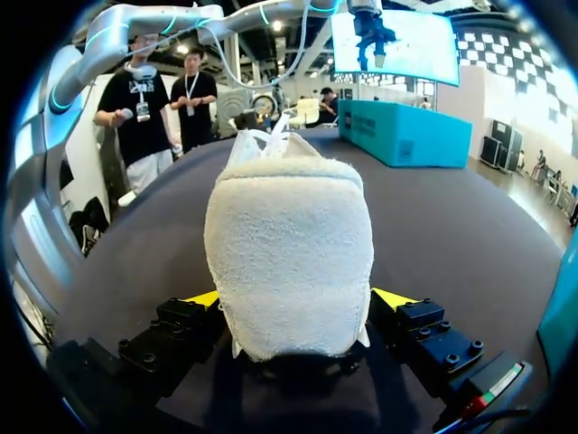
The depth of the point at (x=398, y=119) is 305 millimetres.
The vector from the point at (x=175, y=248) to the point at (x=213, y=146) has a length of 654 millimetres.
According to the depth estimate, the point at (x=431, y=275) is 147 millimetres from the camera.
